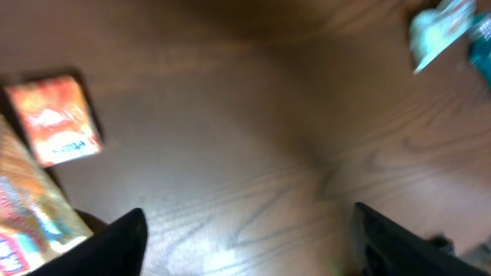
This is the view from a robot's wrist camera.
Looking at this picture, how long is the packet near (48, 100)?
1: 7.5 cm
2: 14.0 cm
1: 7.5 cm
